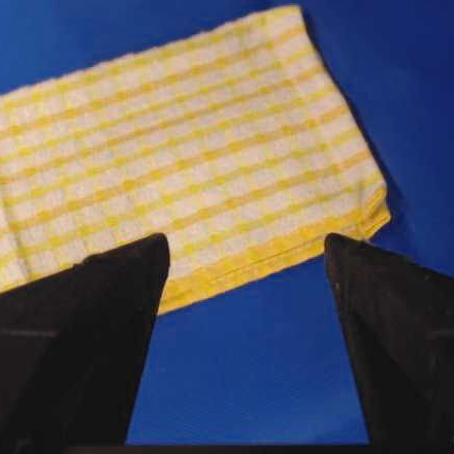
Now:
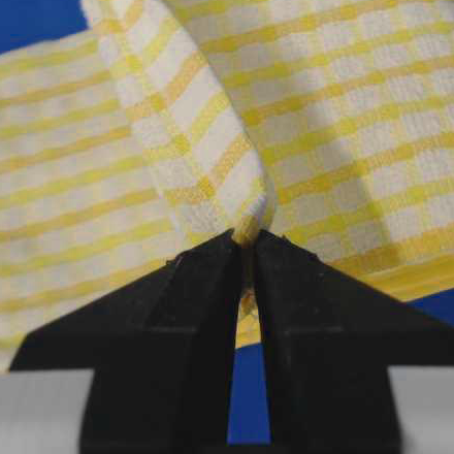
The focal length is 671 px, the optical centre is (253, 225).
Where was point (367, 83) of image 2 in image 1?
out of view
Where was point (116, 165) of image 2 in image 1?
out of view
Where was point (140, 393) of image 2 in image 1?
on the gripper
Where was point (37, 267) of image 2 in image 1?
out of view
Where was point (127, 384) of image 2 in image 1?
on the gripper
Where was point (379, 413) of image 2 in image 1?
on the gripper
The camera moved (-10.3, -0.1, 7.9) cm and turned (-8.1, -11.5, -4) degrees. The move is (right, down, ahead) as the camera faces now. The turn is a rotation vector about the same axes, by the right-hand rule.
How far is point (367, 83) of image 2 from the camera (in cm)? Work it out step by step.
Match in image 1: out of view, so can't triangulate
Depth by eye ≈ 23.5 cm
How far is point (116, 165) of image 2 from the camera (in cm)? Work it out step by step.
Match in image 1: out of view, so can't triangulate
Depth by eye ≈ 24.2 cm
